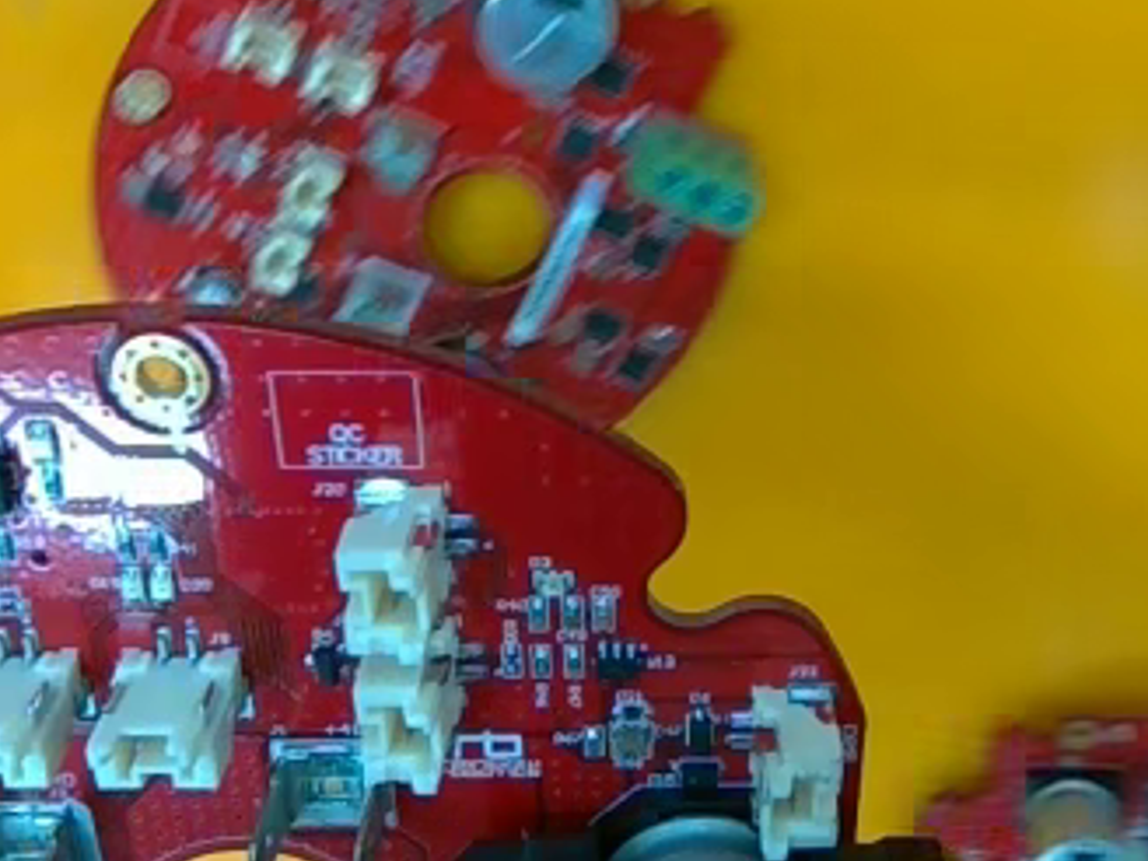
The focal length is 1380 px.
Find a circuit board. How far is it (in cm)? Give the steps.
Location: (306, 113)
Edge pixels: (131, 40), (757, 205)
Span in the image = sqrt((757 - 131)^2 + (205 - 40)^2) = 647 px
Physical span ≈ 8.7 cm
Distance = focal length * physical span / span in the image = 1380 * 8.7 / 647 = 18.6 cm
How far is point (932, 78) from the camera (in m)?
0.204
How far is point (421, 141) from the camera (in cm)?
19.2
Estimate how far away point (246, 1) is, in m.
0.182
